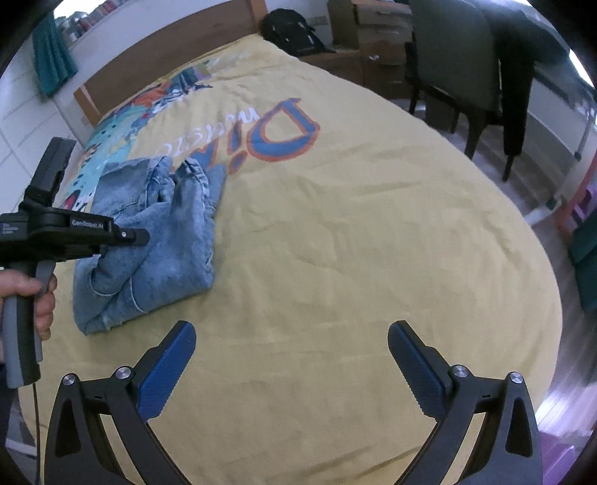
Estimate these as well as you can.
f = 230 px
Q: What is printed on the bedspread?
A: It has large blue and orange-red lettering and a colourful picture near the headboard.
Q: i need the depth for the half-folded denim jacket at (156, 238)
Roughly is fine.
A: 259 mm
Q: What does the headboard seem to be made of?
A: Brown wood
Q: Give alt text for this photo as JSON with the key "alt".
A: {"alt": "Gripper jaws over a bed with a yellow cover and a bundled denim garment, as a hand holds a black device at the left"}
